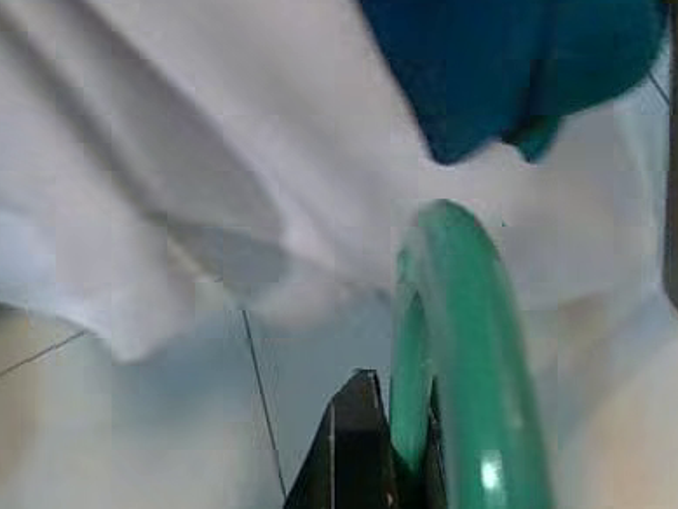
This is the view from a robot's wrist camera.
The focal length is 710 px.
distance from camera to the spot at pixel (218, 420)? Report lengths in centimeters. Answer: 88
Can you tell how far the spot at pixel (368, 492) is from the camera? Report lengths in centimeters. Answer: 7
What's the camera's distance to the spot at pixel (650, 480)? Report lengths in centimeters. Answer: 62
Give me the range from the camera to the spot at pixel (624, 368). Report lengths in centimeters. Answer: 67
